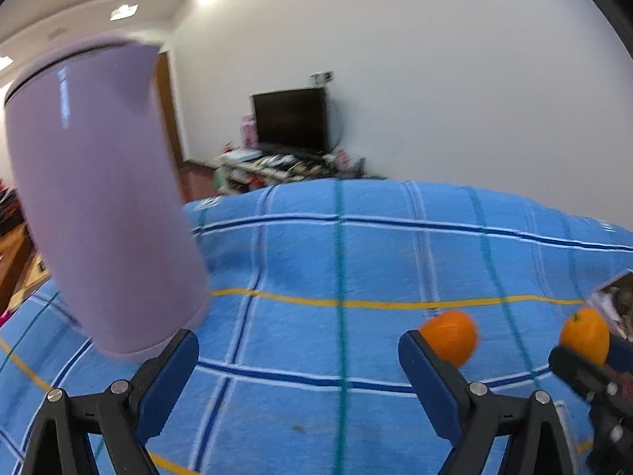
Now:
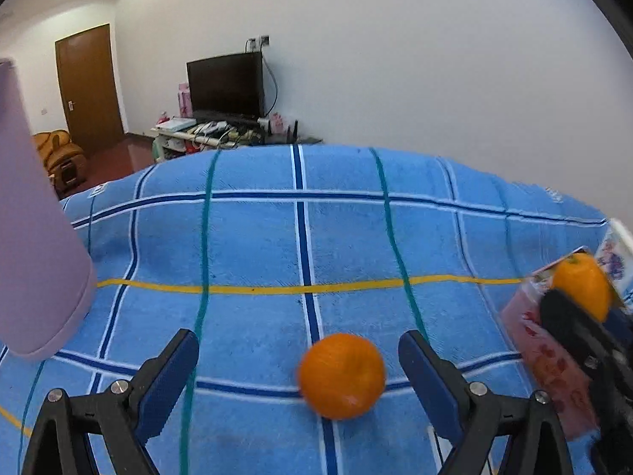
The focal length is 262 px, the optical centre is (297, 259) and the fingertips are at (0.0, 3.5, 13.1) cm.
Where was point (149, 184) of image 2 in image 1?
[276, 203]
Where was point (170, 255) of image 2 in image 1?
[303, 270]
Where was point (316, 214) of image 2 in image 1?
[432, 241]
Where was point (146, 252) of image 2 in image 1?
[273, 266]
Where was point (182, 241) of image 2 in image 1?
[315, 258]
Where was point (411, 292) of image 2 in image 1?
[507, 309]
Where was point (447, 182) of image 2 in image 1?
[528, 218]
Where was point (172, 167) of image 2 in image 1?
[295, 189]
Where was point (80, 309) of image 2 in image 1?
[199, 315]
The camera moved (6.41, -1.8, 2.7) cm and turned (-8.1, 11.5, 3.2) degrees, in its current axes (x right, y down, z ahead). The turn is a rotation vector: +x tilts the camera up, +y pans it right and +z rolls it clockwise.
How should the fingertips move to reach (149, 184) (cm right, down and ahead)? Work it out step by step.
Same point in image 1: (276, 203)
Lens distortion: too large to triangulate
Depth ≈ 21.5 cm
Right of the camera ≈ -14.1 cm
Down from the camera ≈ -7.1 cm
From the fingertips = (right, down, depth) − fingertips = (-14.1, -7.1, 21.5) − (0.0, 3.5, 13.1) = (-14.1, -10.6, 8.4) cm
Would closing now pinch that exact spot? no
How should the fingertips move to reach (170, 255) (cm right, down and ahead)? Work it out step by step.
Same point in image 1: (303, 270)
Lens distortion: too large to triangulate
Depth ≈ 20.1 cm
Right of the camera ≈ -10.5 cm
Down from the camera ≈ -0.3 cm
From the fingertips = (right, down, depth) − fingertips = (-10.5, -0.3, 20.1) − (0.0, 3.5, 13.1) = (-10.5, -3.8, 7.0) cm
Would closing now pinch that exact spot? no
